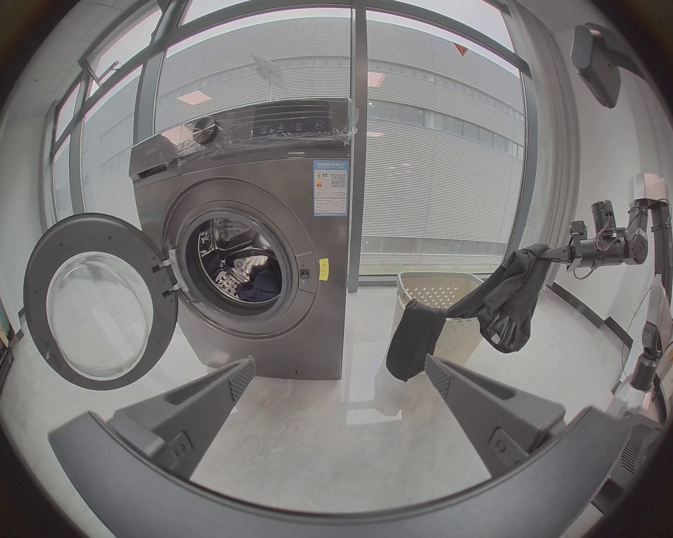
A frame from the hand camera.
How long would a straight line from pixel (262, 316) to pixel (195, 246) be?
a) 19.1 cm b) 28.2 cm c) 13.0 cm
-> b
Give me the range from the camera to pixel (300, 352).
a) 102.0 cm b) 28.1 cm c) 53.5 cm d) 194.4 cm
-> c
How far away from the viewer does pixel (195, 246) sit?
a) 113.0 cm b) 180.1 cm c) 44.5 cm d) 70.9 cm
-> c
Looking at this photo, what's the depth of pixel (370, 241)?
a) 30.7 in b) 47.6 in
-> b
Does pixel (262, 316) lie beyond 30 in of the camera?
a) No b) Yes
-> a
